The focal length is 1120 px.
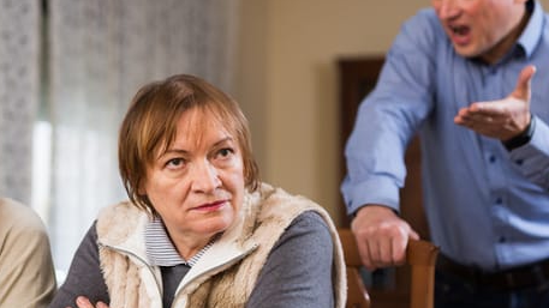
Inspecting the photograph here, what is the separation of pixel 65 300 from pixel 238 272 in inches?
11.2

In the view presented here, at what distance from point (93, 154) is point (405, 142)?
3.16m

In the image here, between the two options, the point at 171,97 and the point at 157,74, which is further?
the point at 157,74

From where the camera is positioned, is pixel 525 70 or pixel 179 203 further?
pixel 525 70

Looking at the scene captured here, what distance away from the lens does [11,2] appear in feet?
15.7

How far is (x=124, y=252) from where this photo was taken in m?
1.75

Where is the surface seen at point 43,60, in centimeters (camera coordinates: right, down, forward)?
(-109, -44, 522)

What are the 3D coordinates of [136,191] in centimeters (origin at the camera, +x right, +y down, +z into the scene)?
(-22, 6, 178)

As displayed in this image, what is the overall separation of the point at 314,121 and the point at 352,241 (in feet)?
17.5

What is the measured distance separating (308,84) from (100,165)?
2.21m

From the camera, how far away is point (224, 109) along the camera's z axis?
1.70 metres

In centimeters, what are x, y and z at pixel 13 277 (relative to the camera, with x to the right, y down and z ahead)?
(-44, 21, 187)

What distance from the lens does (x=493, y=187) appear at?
8.23ft

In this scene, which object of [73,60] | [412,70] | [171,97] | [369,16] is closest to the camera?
[171,97]

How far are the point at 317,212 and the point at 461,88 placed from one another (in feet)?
3.03

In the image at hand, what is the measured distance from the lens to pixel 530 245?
2474 mm

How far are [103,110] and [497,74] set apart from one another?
3.28 meters

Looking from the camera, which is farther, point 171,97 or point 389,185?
point 389,185

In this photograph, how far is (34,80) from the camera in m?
4.90

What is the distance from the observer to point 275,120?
738cm

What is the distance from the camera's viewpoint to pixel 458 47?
2510mm

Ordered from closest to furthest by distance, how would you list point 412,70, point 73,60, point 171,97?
1. point 171,97
2. point 412,70
3. point 73,60

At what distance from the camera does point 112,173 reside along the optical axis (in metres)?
5.60
